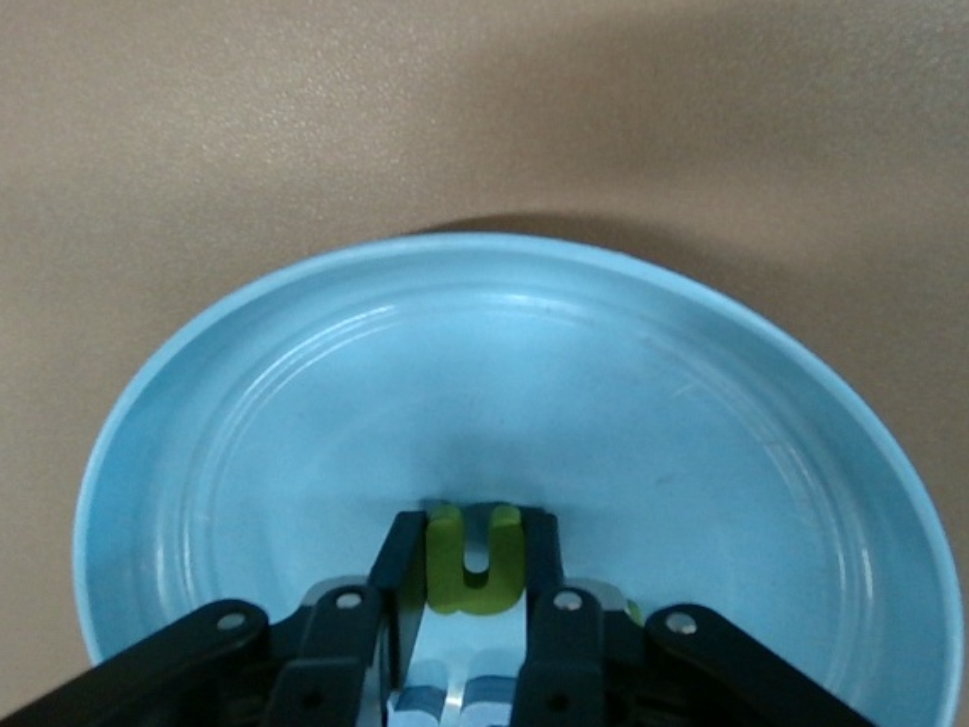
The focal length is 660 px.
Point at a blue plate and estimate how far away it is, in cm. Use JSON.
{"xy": [379, 379], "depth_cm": 15.4}
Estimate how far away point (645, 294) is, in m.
0.125
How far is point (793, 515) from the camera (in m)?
0.150
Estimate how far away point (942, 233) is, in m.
0.136
